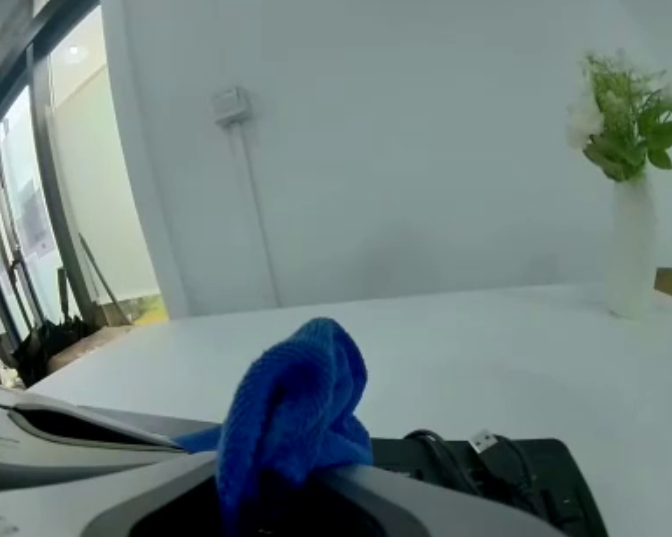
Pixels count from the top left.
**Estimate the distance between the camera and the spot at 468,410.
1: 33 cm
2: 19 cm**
2

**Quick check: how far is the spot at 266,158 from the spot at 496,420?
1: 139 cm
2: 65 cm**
2

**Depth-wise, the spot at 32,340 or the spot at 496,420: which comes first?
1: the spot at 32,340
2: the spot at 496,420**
2

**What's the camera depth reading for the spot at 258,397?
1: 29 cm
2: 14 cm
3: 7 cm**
3

